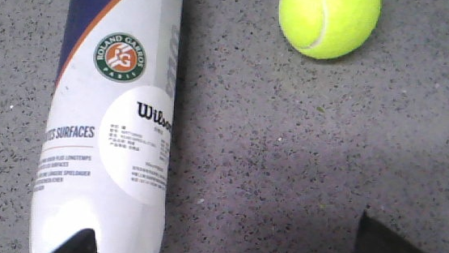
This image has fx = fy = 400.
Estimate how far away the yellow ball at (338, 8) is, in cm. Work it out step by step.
Physical size ≈ 6.5 cm
Edge pixels: (279, 8), (379, 8)
Size in pixels = 379 - 279 = 100 px
Depth = focal length * physical size / size in pixels = 400 * 6.5 / 100 = 26.0 cm
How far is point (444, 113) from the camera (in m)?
0.286
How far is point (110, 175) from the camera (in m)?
0.208
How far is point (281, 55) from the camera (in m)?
0.305
